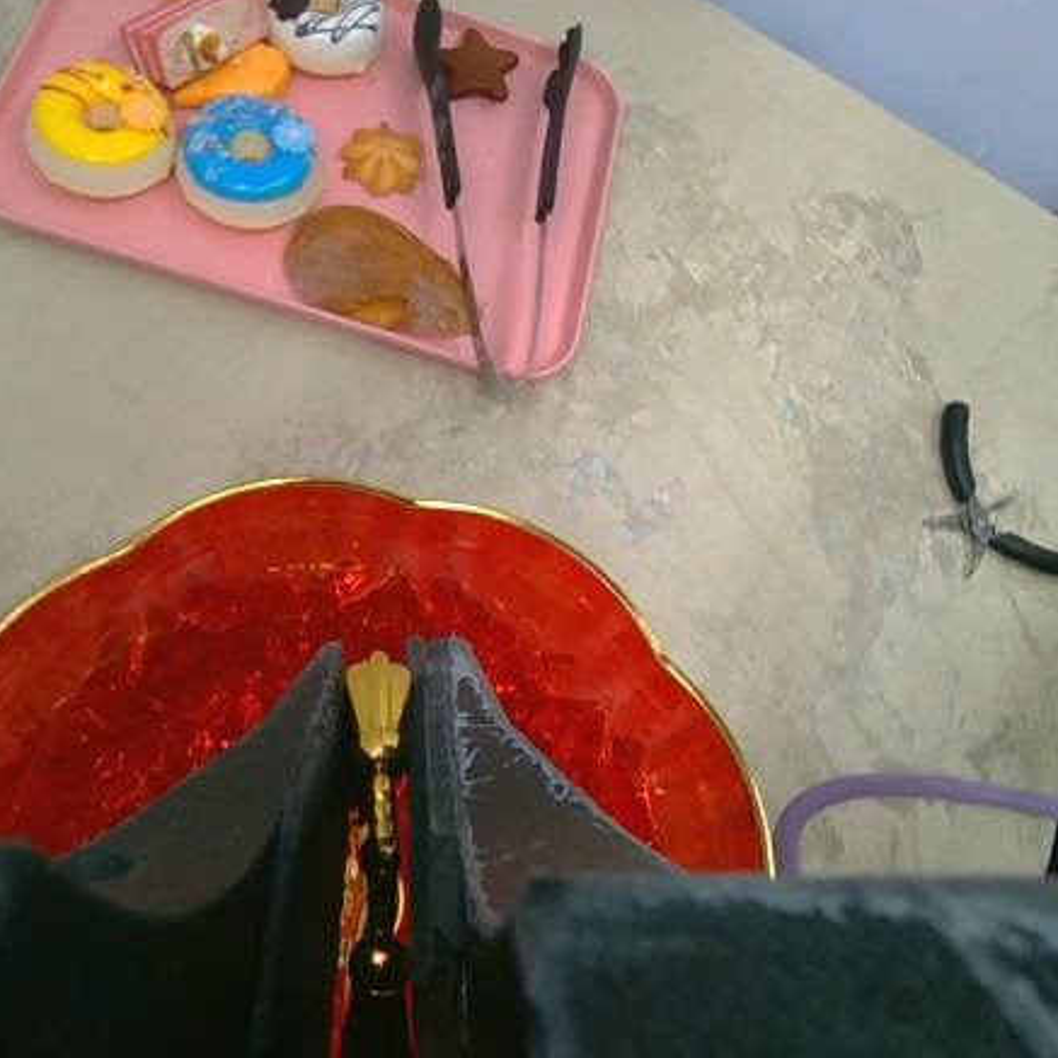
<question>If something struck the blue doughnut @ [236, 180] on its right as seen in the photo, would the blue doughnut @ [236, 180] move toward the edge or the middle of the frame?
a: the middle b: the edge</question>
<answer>b</answer>
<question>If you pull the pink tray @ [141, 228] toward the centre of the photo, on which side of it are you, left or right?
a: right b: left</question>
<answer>a</answer>
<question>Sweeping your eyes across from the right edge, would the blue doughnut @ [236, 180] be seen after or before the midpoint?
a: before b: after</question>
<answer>b</answer>
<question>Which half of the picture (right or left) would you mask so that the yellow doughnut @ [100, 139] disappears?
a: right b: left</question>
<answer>b</answer>
